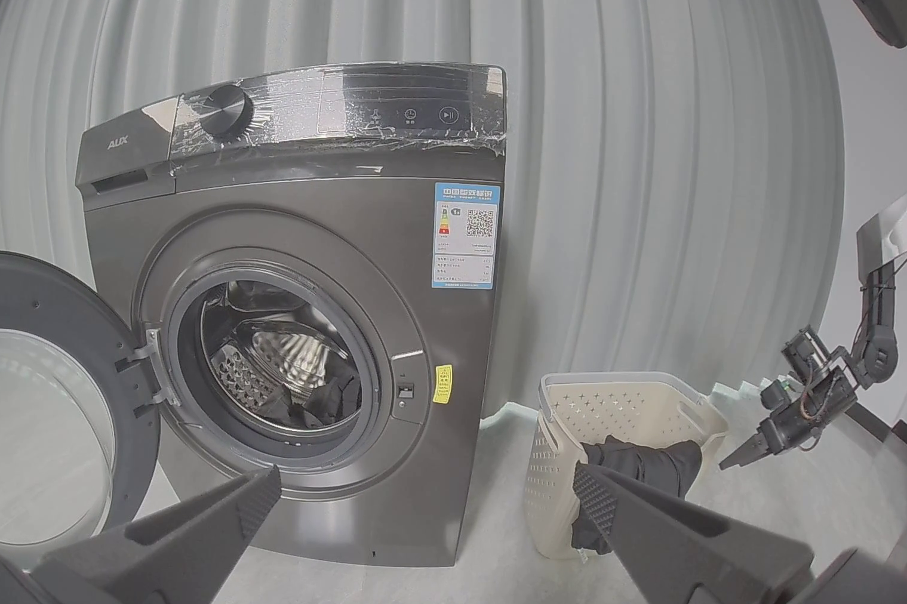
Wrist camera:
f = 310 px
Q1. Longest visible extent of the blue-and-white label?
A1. 110mm.

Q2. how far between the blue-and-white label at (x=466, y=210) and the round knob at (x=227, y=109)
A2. 277mm.

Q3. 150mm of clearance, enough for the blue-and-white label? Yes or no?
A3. Yes.

